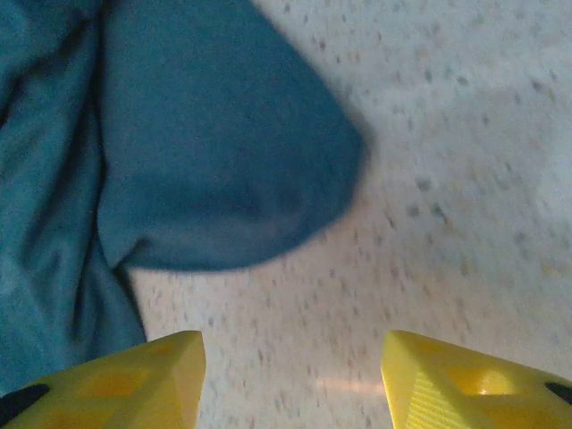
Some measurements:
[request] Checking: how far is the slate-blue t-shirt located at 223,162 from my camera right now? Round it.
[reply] Approx. 5 inches
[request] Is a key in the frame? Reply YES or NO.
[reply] NO
